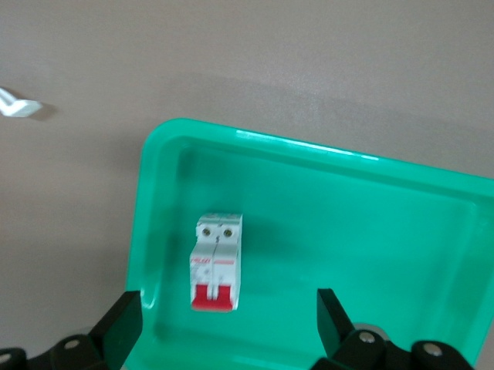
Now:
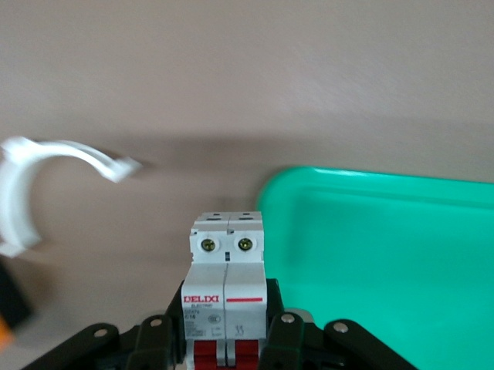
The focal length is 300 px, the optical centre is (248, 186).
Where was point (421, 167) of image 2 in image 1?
[293, 135]
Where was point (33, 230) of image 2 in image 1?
out of view
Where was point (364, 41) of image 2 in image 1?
[248, 16]
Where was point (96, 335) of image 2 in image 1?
on the gripper
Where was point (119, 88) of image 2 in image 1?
[27, 33]
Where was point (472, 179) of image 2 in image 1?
[336, 149]
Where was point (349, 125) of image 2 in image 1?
[232, 90]
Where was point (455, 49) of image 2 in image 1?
[322, 33]
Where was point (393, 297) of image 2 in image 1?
[266, 252]
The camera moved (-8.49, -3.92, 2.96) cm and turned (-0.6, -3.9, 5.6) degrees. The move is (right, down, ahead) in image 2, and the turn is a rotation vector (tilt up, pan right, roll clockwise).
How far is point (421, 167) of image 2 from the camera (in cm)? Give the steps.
In image 1: (293, 135)
Lens distortion: small
Corrected for the turn = (293, 135) rotated by (0.6, 3.9, -5.6) degrees = (309, 126)
Disparity in x = 309 - 421 = -112 px
Pixels from centre = 309 - 248 = 61 px
Depth = (focal length * move right - pixels from centre * move ahead) / disparity = (300 * (-8.49) - 61 * 2.96) / (-112) = (-2547 - 180.56) / (-112) = -2727.56 / (-112) = 24.4 cm
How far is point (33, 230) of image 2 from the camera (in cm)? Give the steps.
In image 1: out of view, so can't triangulate
Depth by eye ≈ 28.5 cm
